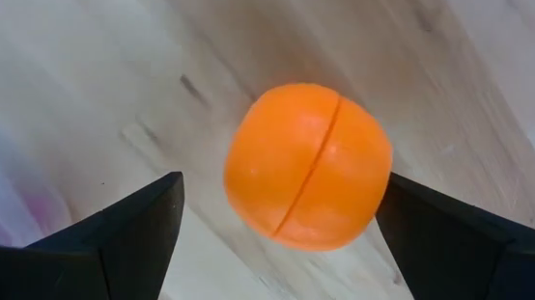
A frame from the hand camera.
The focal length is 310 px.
**Question:** If the end effector wanted to touch the orange toy fruit located at x=309, y=167, how should it shift along each of its own axes?
**Answer:** right 0.3 inches, up 0.7 inches and back 0.8 inches

